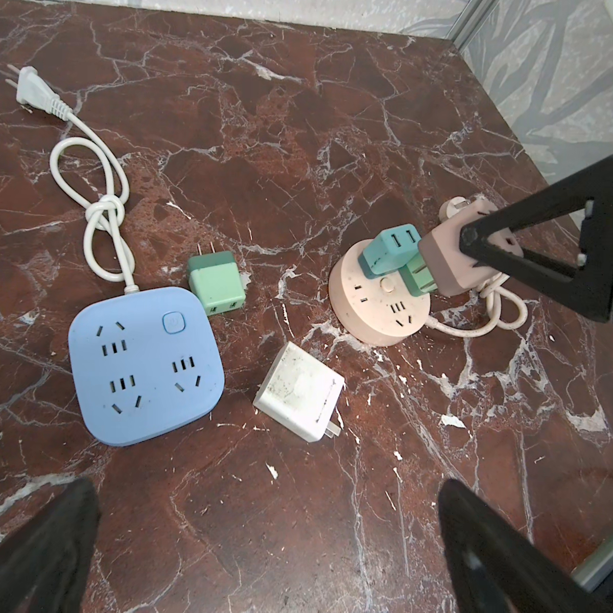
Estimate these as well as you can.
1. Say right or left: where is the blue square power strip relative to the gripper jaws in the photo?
Left.
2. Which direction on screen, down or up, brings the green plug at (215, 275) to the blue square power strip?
Down.
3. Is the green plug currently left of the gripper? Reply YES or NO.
YES.
